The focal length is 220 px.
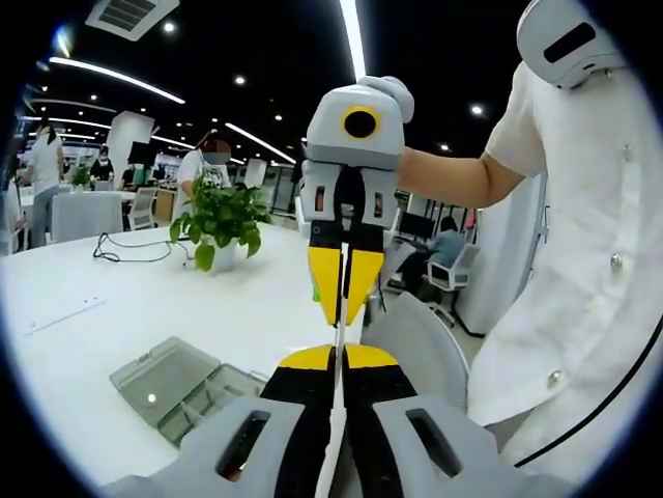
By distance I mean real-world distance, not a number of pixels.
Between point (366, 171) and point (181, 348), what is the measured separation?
372mm

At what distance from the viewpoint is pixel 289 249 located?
1195mm

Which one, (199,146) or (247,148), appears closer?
(199,146)

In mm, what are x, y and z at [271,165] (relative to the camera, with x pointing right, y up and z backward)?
(-1578, 2018, -4913)

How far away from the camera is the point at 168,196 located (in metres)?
3.494

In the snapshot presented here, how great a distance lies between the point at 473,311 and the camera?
2.134 metres

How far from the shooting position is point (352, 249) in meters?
0.137

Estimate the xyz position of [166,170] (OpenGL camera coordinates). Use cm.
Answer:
(-426.3, 193.9, -398.3)

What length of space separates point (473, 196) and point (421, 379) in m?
0.289

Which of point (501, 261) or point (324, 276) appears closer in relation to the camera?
point (324, 276)

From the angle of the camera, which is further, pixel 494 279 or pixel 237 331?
pixel 494 279

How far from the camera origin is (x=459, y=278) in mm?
2186

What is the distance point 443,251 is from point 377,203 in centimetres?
251.3

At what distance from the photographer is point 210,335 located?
0.358 metres

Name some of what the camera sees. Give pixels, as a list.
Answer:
- divider (339,336)

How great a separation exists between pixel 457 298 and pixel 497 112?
2.733 meters

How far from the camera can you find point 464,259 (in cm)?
215.4

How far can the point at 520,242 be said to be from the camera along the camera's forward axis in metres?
1.660
